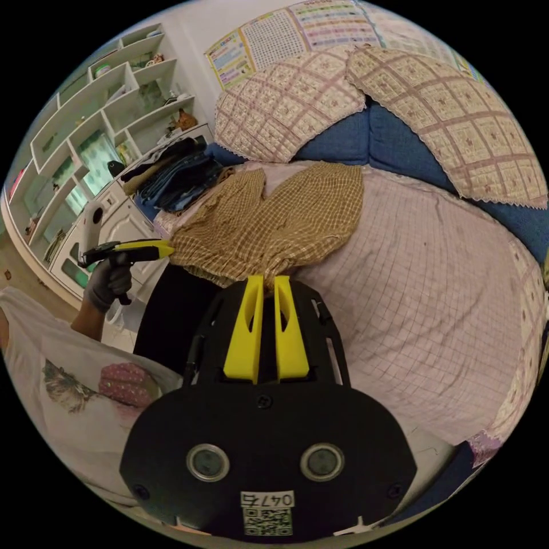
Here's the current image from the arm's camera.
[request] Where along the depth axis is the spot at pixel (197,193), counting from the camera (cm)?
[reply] 80
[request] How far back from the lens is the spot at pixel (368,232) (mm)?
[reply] 358
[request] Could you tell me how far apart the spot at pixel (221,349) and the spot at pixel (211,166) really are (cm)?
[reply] 106
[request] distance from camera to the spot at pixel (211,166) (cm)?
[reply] 78
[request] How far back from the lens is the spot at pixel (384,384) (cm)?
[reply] 20
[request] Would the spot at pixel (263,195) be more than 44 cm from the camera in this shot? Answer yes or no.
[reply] yes
